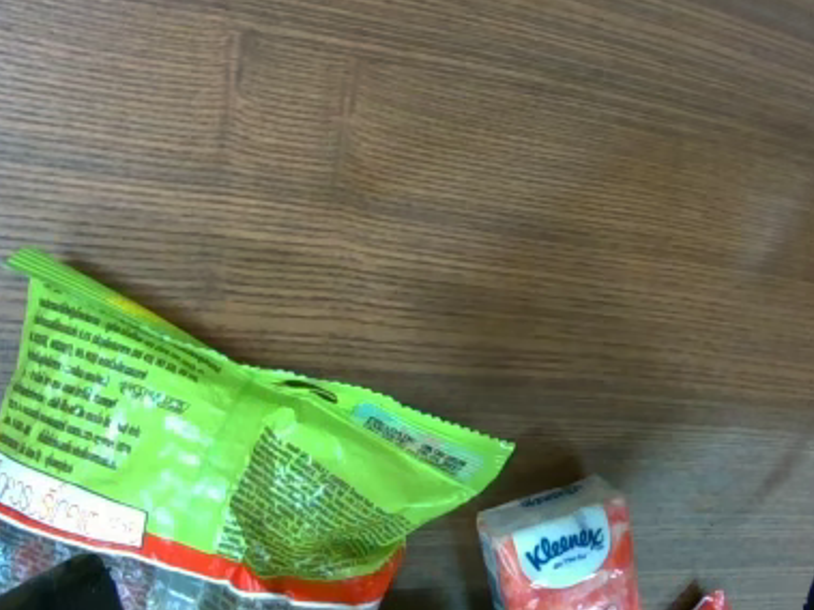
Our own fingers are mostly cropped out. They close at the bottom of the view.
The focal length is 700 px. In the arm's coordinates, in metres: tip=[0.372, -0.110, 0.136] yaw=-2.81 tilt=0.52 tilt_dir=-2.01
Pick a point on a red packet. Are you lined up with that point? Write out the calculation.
Red packet: at (555, 535)
Spot straight below the gripper: (322, 431)
Offset right in the image ≈ 0.081 m
Offset up in the image ≈ -0.046 m
Image right, in the arm's axes = (cos(yaw), sin(yaw)) = (cos(-2.81), sin(-2.81)) = (-0.946, -0.326)
Image up, in the arm's axes = (-sin(yaw), cos(yaw)) = (0.326, -0.946)
Move = offset right × image right + offset up × image up = 0.081 × (-0.946, -0.326) + (-0.046) × (0.326, -0.946) = (-0.092, 0.017) m
New position = tip + move = (0.372, -0.110) + (-0.092, 0.017) = (0.280, -0.093) m
Distance to move = √((-0.092)² + 0.017²) = 0.094 m
Lined up (within 0.02 m)? 0.094 ≥ 0.02, so no
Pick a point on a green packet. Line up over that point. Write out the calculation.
Green packet: at (248, 480)
Spot straight below the gripper: (322, 431)
Offset right in the image ≈ -0.021 m
Offset up in the image ≈ -0.011 m
Image right, in the arm's axes = (cos(yaw), sin(yaw)) = (cos(-2.81), sin(-2.81)) = (-0.946, -0.326)
Image up, in the arm's axes = (-sin(yaw), cos(yaw)) = (0.326, -0.946)
Move = offset right × image right + offset up × image up = -0.021 × (-0.946, -0.326) + (-0.011) × (0.326, -0.946) = (0.016, 0.017) m
New position = tip + move = (0.372, -0.110) + (0.016, 0.017) = (0.388, -0.093) m
Distance to move = √(0.016² + 0.017²) = 0.023 m
Lined up before moving (within 0.02 m)? 0.023 ≥ 0.02, so no
